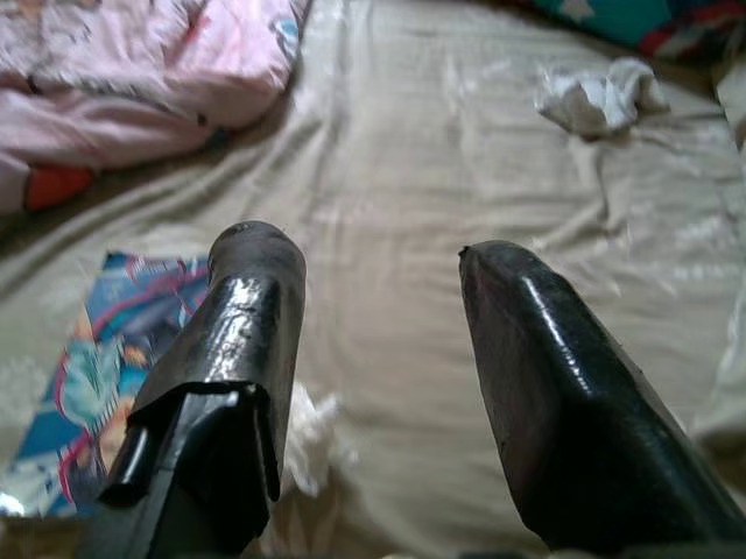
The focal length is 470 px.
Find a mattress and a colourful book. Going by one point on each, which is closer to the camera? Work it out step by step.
Mattress: at (408, 150), depth ≈ 52.0 cm
Colourful book: at (143, 299), depth ≈ 34.8 cm
Depths: 34.8 < 52.0
Closer to the camera: colourful book
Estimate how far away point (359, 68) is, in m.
0.639
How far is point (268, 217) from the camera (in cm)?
43.3
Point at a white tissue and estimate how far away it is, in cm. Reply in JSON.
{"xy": [595, 105], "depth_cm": 56.7}
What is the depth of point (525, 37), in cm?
74.7
